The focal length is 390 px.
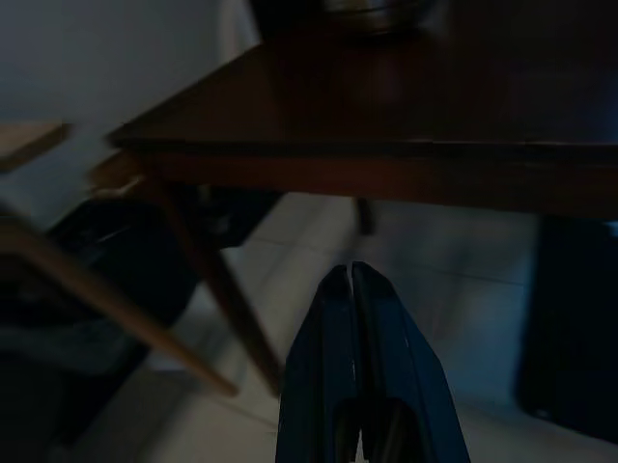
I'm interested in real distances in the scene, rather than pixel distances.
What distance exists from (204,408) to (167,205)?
23.15 inches

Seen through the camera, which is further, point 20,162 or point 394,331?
point 20,162

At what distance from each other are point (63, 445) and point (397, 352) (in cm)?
116.9

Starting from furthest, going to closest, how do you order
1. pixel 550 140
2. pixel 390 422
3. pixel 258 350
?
1. pixel 258 350
2. pixel 550 140
3. pixel 390 422

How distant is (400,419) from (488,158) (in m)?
0.275

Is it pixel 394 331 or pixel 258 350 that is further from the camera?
pixel 258 350

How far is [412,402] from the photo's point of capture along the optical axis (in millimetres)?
68

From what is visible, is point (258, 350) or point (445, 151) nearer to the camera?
point (445, 151)

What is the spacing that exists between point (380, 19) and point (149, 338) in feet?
2.374

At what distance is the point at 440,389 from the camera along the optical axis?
7.0 cm

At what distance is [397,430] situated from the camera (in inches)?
2.62

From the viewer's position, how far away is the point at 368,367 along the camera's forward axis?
2.85 inches

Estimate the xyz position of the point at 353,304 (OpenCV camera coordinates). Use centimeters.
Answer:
(0.9, 1.6, 8.3)

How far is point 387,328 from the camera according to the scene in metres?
0.078

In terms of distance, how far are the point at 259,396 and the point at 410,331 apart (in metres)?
0.914

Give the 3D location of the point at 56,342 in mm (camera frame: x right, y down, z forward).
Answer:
(-654, 300, 1006)

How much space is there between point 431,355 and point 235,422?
91.7cm

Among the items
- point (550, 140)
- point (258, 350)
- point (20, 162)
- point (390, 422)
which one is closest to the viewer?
point (390, 422)

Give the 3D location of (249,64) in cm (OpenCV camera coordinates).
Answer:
(-11.2, -30.4, 72.9)

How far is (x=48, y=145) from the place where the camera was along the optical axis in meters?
0.568

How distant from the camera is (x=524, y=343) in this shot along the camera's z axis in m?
0.832

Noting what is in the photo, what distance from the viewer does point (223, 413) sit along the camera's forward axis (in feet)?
2.945

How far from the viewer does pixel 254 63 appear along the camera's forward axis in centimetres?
72.8
